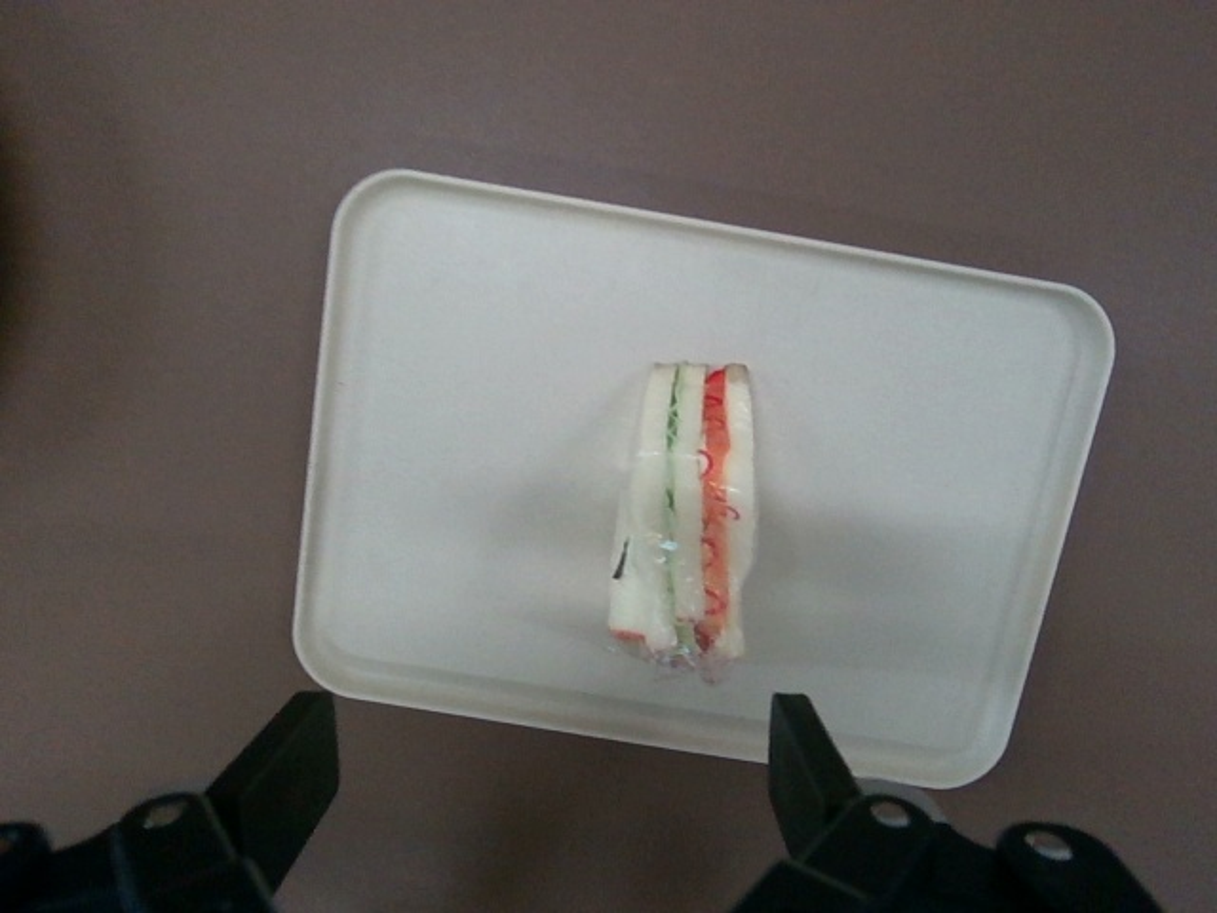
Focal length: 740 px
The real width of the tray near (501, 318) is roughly 27 centimetres.
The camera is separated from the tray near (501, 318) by 36 centimetres.
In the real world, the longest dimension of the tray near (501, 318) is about 38 centimetres.
